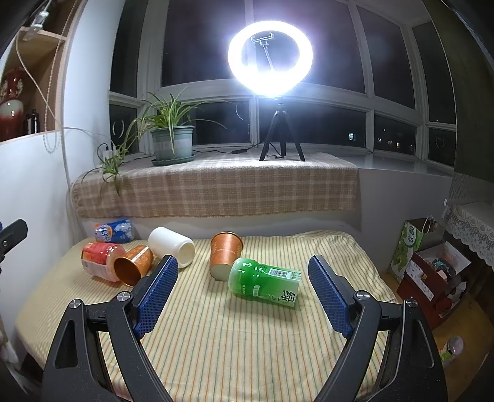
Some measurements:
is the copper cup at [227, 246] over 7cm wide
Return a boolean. False
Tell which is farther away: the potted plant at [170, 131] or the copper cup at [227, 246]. The potted plant.
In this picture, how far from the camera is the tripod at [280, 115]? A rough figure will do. Around 50cm.
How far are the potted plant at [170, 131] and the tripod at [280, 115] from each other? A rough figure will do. Around 31cm.
